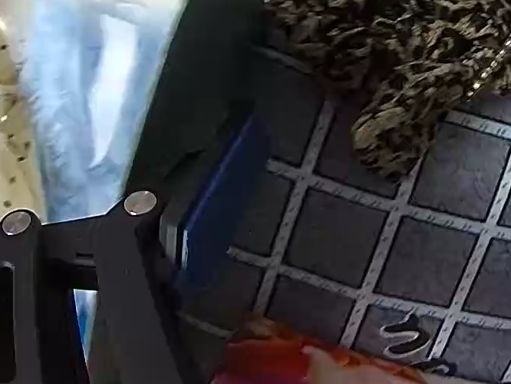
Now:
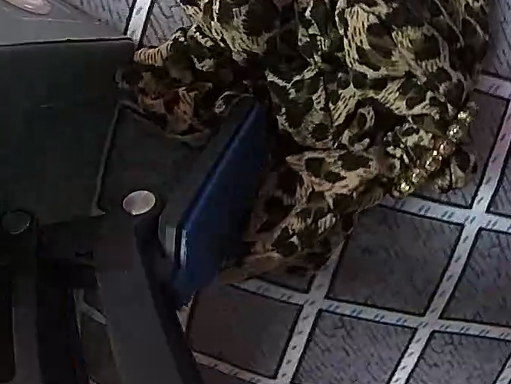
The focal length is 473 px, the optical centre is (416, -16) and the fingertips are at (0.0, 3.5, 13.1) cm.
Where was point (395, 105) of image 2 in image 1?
[467, 31]
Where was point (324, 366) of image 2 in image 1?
[402, 274]
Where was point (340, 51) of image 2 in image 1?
out of view
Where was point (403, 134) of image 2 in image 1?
[472, 52]
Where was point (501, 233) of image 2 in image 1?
out of view
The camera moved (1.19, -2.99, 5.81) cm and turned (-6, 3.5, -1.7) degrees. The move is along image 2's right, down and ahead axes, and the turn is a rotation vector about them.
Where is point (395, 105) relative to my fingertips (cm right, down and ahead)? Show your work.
Same point in image 1: (467, 31)
Lens distortion: small
Without the rotation = (467, 31) rotated by (6, -3.5, 1.7) degrees = (437, -18)
Parallax in y = -18 - 105 = -123 px
Pixels from centre = -18 - (-16) = -2 px
Depth = (focal length · move down - pixels from centre · move ahead) / parallax = (473 · (-2.99) - (-2) · 5.81) / (-123) = (-1414.27 - (-11.62)) / (-123) = -1402.65 / (-123) = 11.4 cm
Right of the camera = (x - centre x) · depth / focal length = (395 - 416) · 11.4 / 473 = -0.5 cm
Down from the camera = (y - centre y) · depth / focal length = (105 - (-16)) · 11.4 / 473 = 2.9 cm
From the fingertips = (right, down, depth) - fingertips = (-0.5, 2.9, 11.4) - (0.0, 3.5, 13.1) = (-0.5, -0.6, -1.7) cm
Is that point where the fingertips would close? yes
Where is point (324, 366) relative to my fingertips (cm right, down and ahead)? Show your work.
Same point in image 1: (402, 274)
Lens distortion: too large to triangulate
Estimated depth ≈ 11.9 cm
Right of the camera ≈ -3.1 cm
Down from the camera ≈ 12.9 cm
From the fingertips = (right, down, depth) - fingertips = (-3.1, 12.9, 11.9) - (0.0, 3.5, 13.1) = (-3.1, 9.4, -1.2) cm
Is that point where the fingertips would close? no
